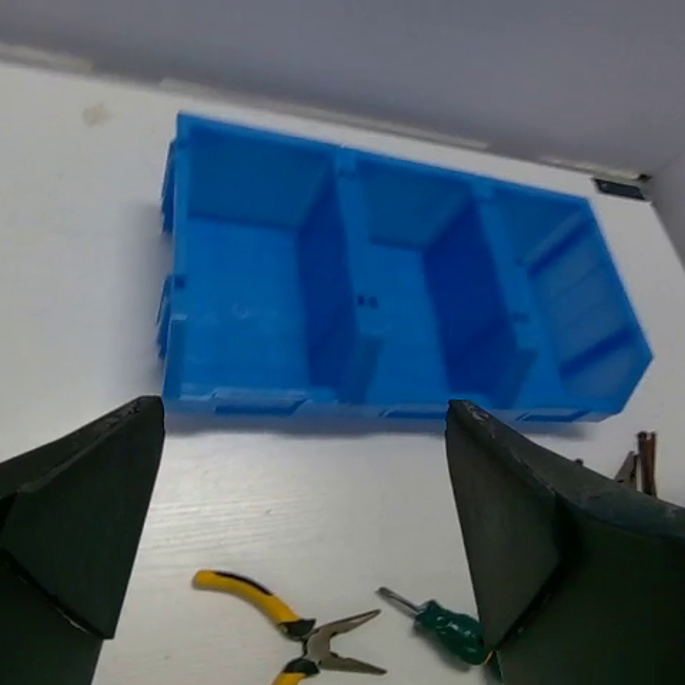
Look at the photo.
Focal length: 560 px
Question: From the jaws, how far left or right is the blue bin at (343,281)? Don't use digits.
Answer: Right by two centimetres.

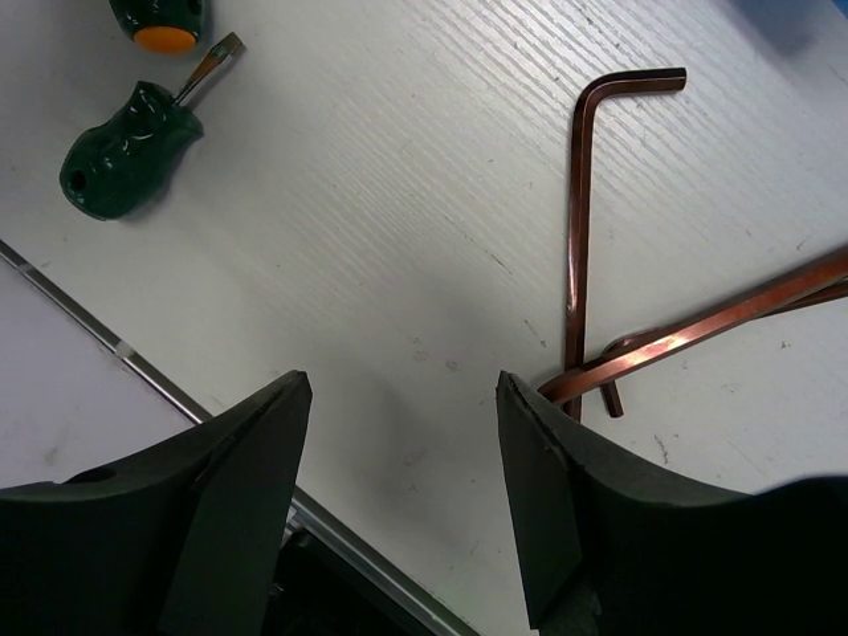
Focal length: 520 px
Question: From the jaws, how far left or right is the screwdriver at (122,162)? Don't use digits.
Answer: Left by twelve centimetres.

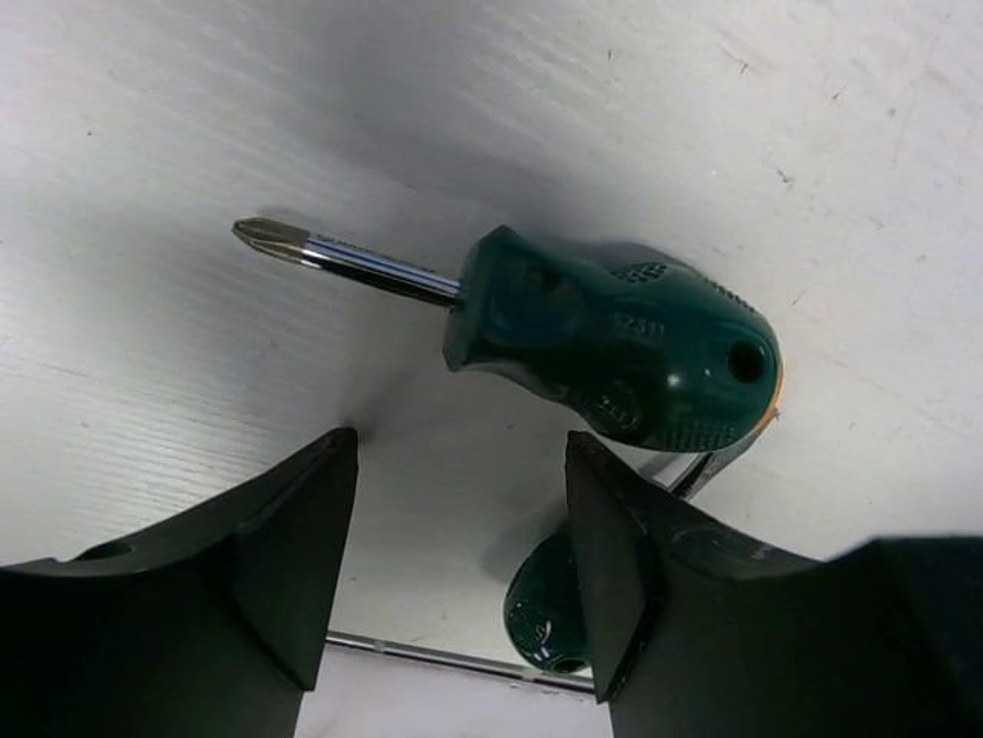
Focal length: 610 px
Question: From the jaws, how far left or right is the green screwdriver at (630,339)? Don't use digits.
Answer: Right by three centimetres.

